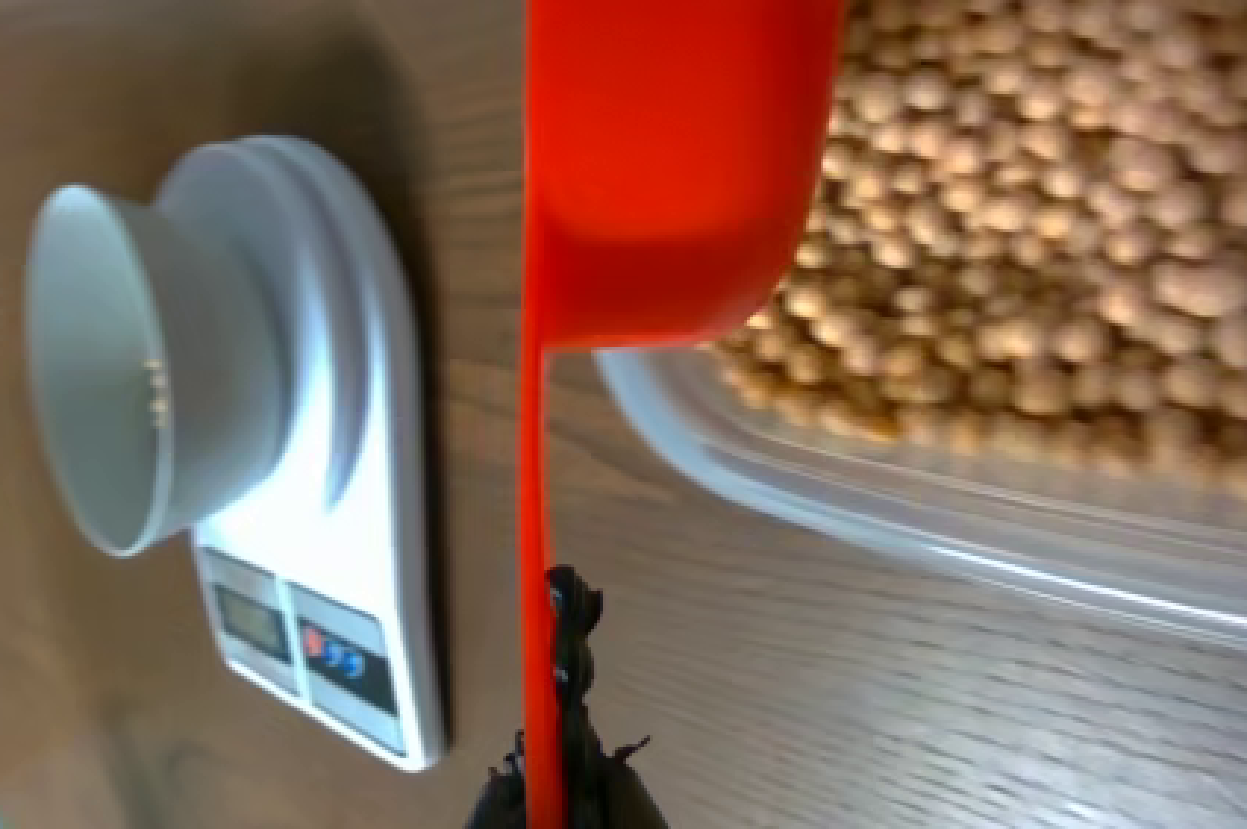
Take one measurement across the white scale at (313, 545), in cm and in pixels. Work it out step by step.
True size: about 21.8 cm
Edge pixels: (270, 139), (338, 732)
Apparent size = sqrt((338 - 270)^2 + (732 - 139)^2) = 597 px
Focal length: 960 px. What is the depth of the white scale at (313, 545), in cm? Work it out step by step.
Depth = focal length * true size / apparent size = 960 * 21.8 / 597 = 35.1 cm
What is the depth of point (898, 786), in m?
0.22
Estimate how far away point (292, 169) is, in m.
0.31
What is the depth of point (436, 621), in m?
0.34
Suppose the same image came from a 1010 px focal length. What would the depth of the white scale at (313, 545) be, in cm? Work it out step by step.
Depth = focal length * true size / apparent size = 1010 * 21.8 / 597 = 36.9 cm
